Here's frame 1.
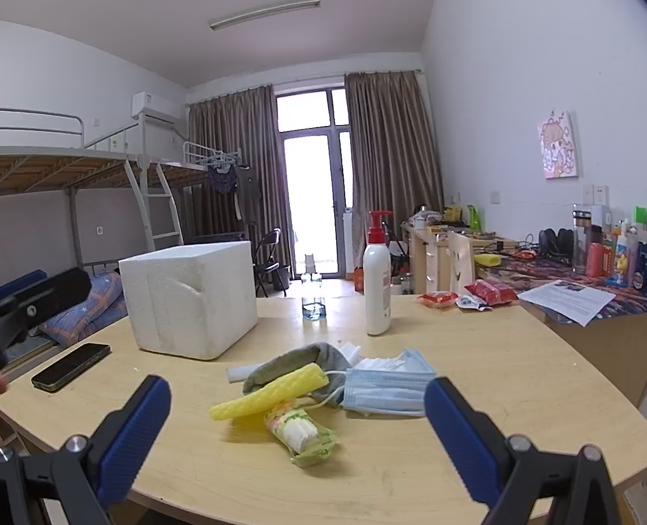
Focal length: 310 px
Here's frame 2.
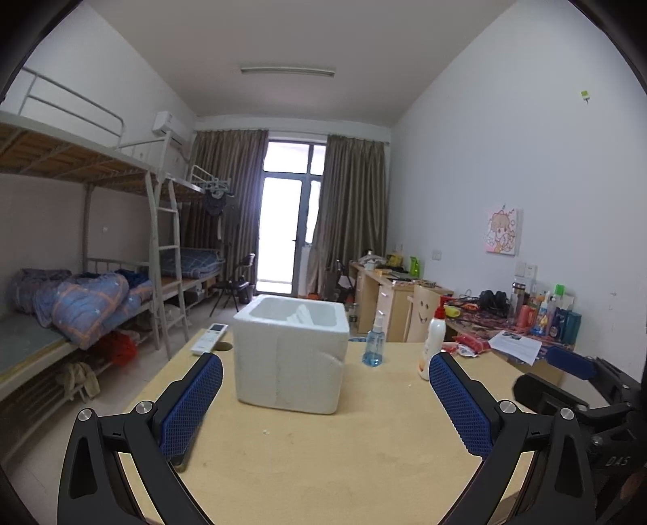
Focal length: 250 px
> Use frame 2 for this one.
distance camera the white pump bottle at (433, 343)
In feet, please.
1.7
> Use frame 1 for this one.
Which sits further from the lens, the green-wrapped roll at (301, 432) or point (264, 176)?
point (264, 176)
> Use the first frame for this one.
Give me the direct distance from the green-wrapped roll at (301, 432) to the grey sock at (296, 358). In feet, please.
0.4
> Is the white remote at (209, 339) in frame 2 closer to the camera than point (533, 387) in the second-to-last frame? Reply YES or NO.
NO
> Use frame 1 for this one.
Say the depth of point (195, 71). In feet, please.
11.0
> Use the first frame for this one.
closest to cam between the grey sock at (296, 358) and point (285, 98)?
grey sock at (296, 358)
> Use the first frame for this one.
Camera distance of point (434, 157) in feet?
11.3
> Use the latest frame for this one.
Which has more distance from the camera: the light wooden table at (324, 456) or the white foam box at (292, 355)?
white foam box
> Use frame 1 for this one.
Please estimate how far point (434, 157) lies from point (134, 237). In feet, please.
11.9
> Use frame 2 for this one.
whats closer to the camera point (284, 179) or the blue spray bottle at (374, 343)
blue spray bottle at (374, 343)
